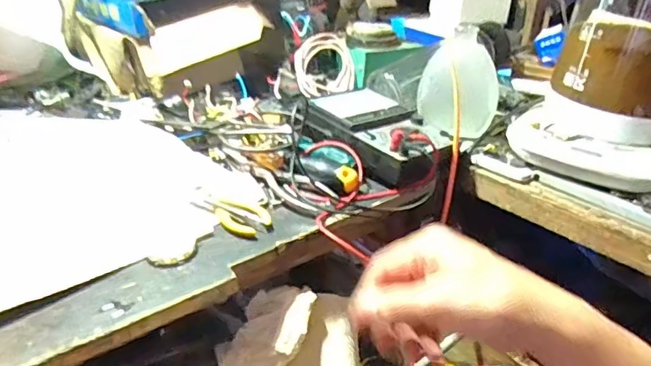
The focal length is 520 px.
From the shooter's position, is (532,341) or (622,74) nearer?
(532,341)

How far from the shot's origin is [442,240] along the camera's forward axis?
1.204 feet

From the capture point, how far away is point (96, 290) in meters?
0.410

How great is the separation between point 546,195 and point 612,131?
11.0 centimetres

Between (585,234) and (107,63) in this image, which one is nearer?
(585,234)

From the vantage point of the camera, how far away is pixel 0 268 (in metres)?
0.433

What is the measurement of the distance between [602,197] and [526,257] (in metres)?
0.384

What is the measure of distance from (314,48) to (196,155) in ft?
0.856

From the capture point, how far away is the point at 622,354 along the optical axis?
0.306 meters

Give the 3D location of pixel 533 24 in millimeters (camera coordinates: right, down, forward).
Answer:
(425, -323, 1063)

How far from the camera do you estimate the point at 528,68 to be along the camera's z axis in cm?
76.1

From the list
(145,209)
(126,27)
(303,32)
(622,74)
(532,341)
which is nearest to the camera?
(532,341)

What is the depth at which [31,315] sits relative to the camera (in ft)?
1.270

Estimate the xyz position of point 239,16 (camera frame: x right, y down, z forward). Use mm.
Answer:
(-119, -231, 723)

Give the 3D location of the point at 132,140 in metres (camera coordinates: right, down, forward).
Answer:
(-0.220, -0.049, 0.593)

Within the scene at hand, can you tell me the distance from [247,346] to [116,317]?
134mm

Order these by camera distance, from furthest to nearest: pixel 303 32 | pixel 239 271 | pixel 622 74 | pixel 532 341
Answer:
pixel 303 32 > pixel 622 74 > pixel 239 271 > pixel 532 341

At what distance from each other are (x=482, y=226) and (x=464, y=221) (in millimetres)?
30

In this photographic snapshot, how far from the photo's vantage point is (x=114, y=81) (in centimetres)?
75.5

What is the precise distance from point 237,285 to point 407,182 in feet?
0.680

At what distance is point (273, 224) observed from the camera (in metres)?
0.494

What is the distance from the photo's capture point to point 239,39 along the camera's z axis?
72.5 centimetres

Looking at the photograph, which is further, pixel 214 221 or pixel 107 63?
pixel 107 63
